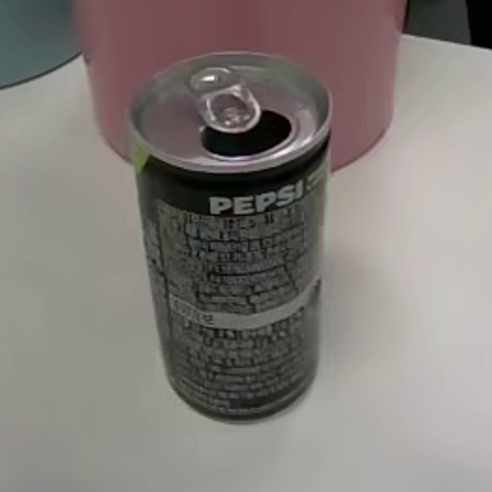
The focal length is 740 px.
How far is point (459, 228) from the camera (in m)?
0.296
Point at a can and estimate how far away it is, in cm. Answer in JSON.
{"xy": [233, 179], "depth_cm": 16.9}
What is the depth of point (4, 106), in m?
0.378
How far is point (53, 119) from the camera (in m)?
0.367
